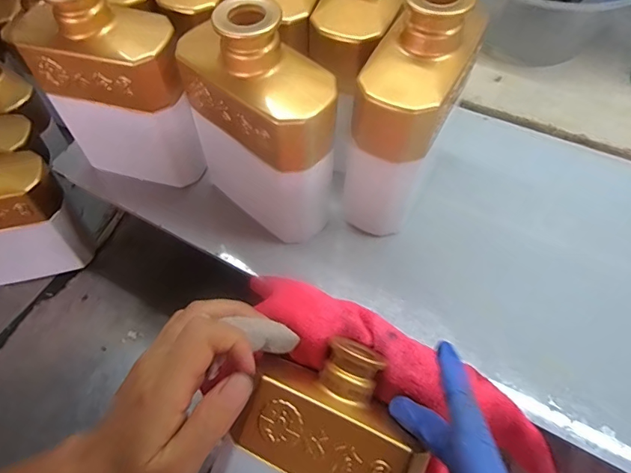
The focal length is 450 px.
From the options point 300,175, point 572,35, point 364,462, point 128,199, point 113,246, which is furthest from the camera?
point 113,246

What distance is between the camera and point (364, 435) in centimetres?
25.3

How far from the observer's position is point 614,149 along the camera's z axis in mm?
400

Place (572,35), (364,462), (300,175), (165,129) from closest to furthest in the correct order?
(364,462) → (300,175) → (165,129) → (572,35)

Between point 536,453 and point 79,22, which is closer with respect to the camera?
point 79,22

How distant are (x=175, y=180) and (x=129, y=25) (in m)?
0.13

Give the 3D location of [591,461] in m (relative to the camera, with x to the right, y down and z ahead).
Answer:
(0.225, 0.184, 0.396)

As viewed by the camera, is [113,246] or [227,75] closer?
[227,75]

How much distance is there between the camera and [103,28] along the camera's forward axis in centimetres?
27.3

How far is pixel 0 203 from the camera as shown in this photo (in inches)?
14.18

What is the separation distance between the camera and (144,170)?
1.226ft

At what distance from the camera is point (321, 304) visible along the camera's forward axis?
0.964 ft

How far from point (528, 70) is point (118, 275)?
46.4 cm

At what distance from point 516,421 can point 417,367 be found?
0.07 meters

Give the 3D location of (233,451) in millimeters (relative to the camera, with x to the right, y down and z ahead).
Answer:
(-49, 127, 265)

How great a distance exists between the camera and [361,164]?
30.4 cm

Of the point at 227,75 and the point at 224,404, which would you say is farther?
the point at 227,75

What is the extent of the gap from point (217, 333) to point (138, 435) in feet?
0.20

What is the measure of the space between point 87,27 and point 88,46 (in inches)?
0.46

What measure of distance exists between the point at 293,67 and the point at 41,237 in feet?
1.06

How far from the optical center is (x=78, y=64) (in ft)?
0.92

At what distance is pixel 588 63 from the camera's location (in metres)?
0.45

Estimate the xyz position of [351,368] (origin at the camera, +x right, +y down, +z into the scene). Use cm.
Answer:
(2.0, 7.9, 27.3)
